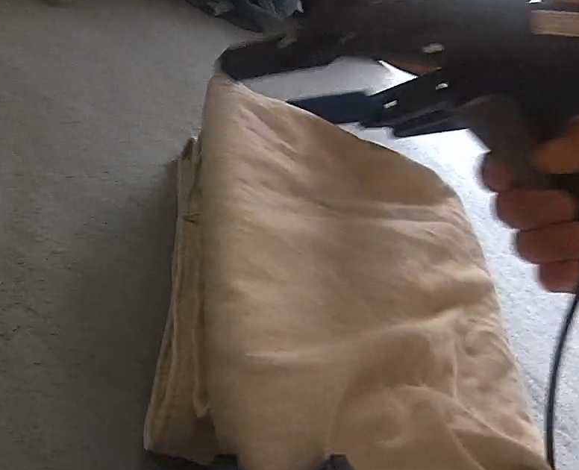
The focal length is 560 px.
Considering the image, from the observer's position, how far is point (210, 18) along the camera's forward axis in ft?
1.70

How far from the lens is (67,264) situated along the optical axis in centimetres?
21.5

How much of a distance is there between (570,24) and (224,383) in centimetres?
19.2

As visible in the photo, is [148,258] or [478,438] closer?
[478,438]

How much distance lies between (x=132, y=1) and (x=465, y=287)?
36.0cm

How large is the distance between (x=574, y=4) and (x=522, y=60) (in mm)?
36

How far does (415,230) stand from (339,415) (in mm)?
164

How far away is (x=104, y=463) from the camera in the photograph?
0.544 ft

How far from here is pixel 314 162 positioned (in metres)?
0.29

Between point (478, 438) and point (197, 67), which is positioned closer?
point (478, 438)

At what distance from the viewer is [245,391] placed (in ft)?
0.51

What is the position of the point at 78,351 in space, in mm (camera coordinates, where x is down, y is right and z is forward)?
(41, -77, 191)

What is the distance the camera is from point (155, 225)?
264 millimetres

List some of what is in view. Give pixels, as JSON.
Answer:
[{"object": "folded beige cloth", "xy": [335, 274]}]

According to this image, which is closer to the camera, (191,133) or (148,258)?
(148,258)

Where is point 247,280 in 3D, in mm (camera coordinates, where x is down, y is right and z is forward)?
(15, -14, 187)

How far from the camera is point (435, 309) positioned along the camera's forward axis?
0.28 m

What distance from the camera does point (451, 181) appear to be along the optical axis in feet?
2.04
